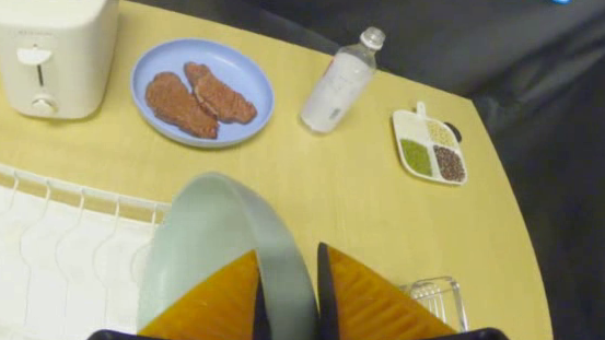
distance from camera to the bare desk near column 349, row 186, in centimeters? ~51.1cm
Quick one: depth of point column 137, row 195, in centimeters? ~37.4cm
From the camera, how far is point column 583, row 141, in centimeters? ~80.6cm
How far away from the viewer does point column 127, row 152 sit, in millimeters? ~399mm
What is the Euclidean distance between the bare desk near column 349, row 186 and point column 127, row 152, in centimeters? ~30.4cm
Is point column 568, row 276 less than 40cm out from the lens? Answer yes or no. No
